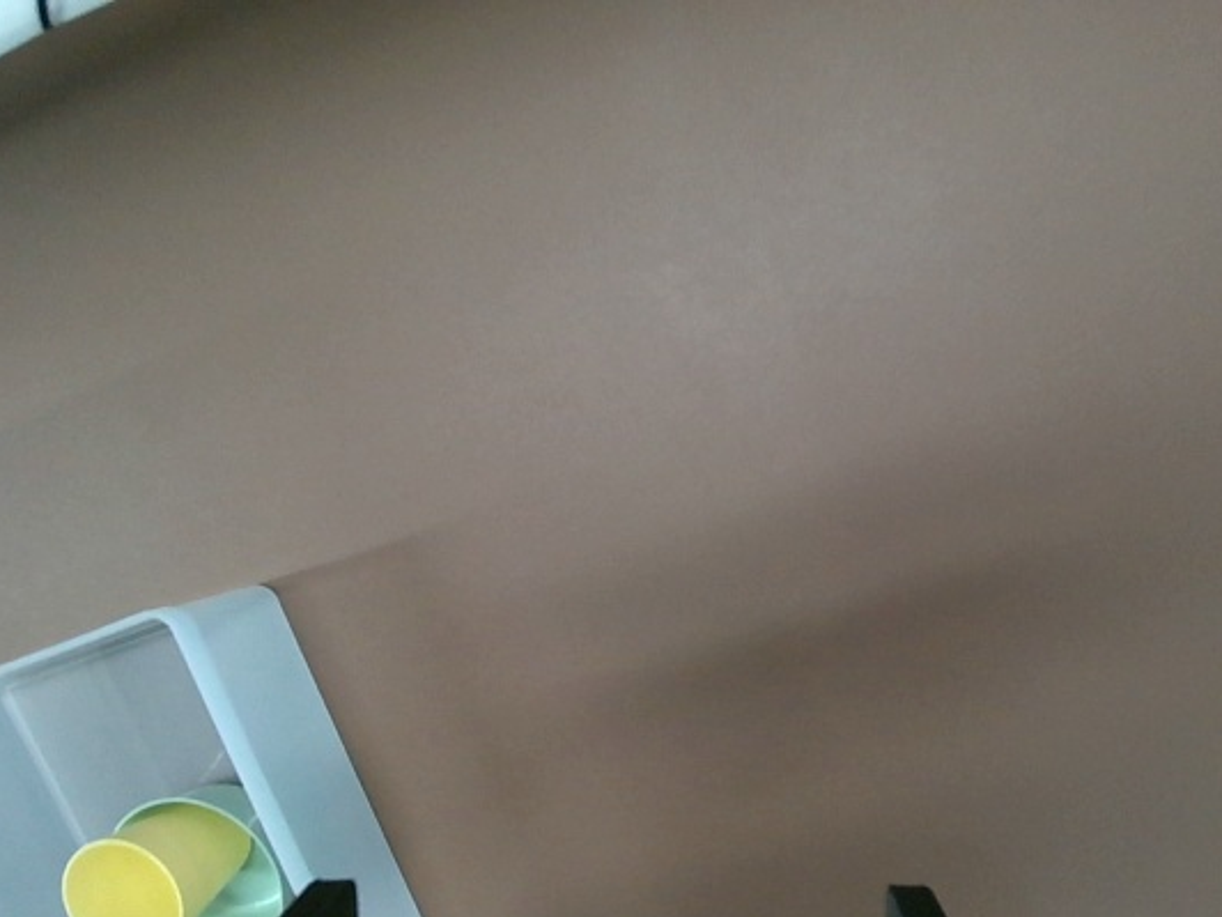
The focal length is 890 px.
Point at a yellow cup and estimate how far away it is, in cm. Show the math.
Location: (136, 885)
Opposite edges: (113, 836), (198, 914)
Size in the image = sqrt((198 - 113)**2 + (914 - 836)**2) = 115 px
Real size ~ 6.6 cm
Distance = focal length * real size / size in the image = 890 * 6.6 / 115 = 51.1 cm
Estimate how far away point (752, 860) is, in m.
0.564
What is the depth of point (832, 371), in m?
0.493
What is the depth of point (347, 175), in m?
0.500
